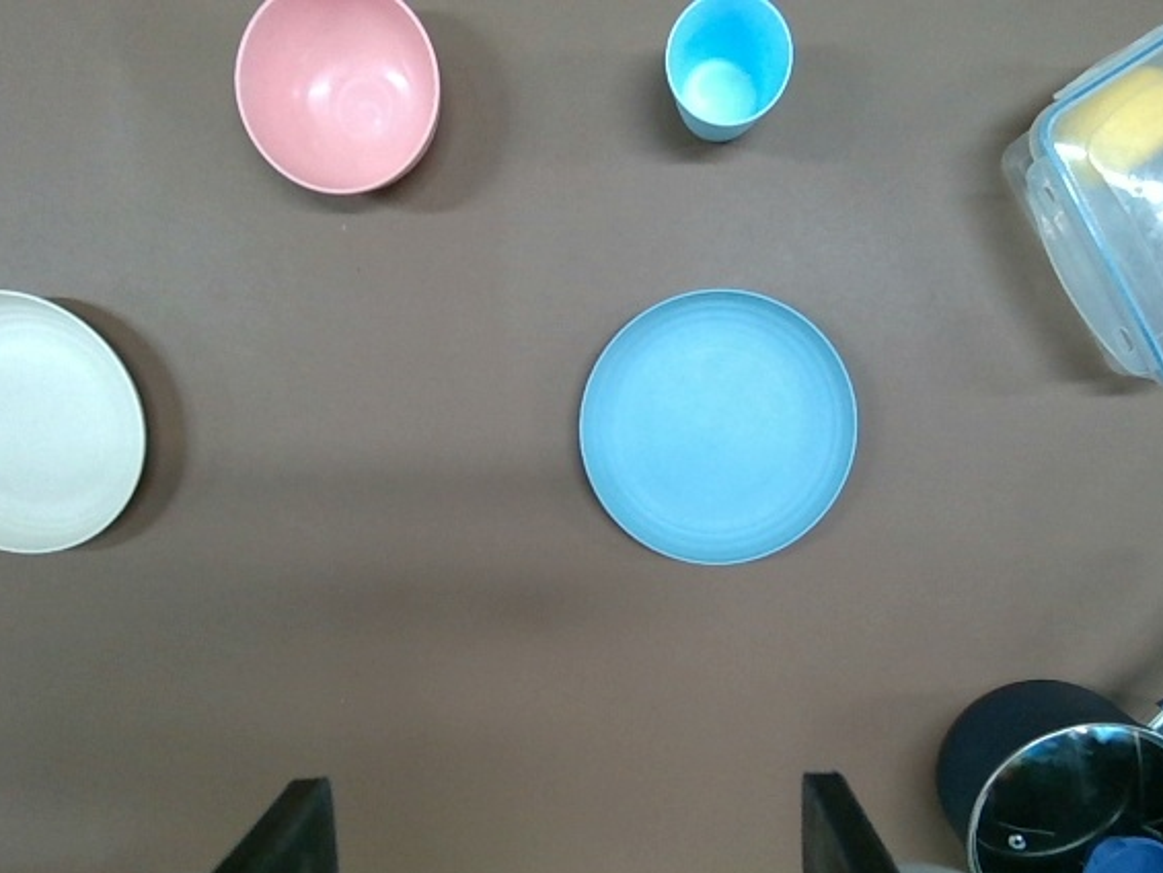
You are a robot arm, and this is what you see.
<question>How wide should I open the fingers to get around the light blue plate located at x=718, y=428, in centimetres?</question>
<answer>20.5 cm</answer>
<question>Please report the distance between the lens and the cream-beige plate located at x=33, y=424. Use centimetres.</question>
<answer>60.3 cm</answer>
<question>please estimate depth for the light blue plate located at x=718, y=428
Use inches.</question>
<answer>23.4 in</answer>
